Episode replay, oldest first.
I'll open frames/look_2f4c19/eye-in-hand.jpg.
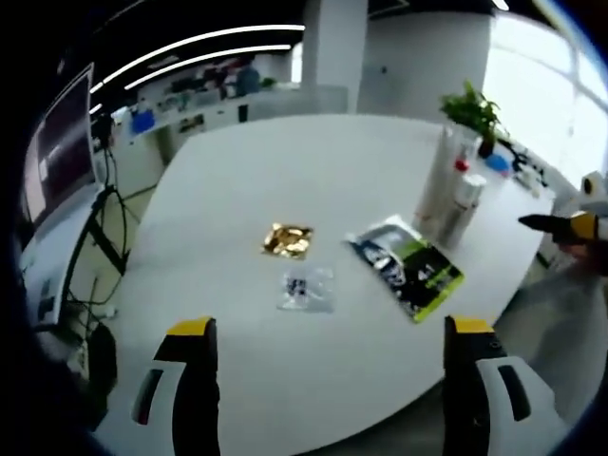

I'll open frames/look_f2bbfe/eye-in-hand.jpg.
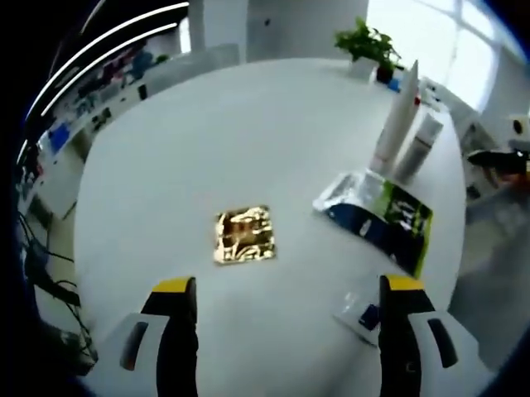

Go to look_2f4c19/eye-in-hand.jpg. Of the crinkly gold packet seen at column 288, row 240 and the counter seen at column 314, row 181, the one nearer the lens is the crinkly gold packet.
